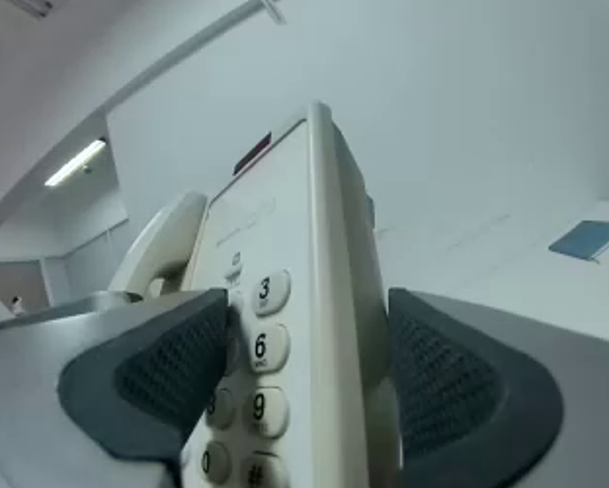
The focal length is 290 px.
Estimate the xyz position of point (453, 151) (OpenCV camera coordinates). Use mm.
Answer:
(512, -290, 902)

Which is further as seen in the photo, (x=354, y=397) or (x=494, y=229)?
(x=494, y=229)

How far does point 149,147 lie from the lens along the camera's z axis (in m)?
1.233

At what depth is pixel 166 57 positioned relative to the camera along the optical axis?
1106 mm

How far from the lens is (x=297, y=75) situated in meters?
1.008

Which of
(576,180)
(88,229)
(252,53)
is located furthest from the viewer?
(88,229)

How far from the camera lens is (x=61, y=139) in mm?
1336

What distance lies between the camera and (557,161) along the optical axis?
2.647 ft

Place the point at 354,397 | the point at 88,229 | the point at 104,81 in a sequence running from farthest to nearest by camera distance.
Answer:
the point at 88,229
the point at 104,81
the point at 354,397

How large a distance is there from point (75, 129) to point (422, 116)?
1.763m

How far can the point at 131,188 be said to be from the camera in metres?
1.280

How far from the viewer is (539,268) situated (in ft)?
2.463

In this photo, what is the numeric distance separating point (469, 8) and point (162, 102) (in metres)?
1.414

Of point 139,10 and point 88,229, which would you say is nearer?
point 139,10

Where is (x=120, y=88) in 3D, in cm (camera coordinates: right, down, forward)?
(-94.2, -71.4, 118.3)

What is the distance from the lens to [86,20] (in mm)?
1240

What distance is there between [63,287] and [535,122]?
5668 millimetres

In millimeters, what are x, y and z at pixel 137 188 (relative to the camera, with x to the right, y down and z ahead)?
(-786, -223, 1269)

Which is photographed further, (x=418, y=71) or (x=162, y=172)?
(x=162, y=172)

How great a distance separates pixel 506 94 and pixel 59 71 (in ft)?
7.958

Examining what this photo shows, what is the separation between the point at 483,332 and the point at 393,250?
0.966 metres

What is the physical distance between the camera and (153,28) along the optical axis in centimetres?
111.2

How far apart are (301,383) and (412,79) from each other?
109.4 cm
